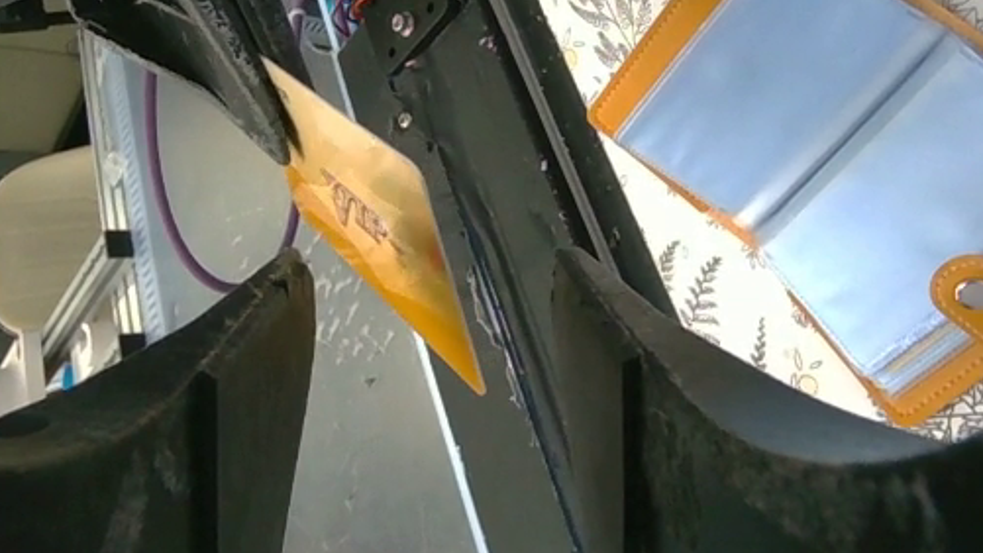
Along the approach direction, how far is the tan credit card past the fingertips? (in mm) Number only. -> 20
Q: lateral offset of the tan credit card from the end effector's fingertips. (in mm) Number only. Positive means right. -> -15
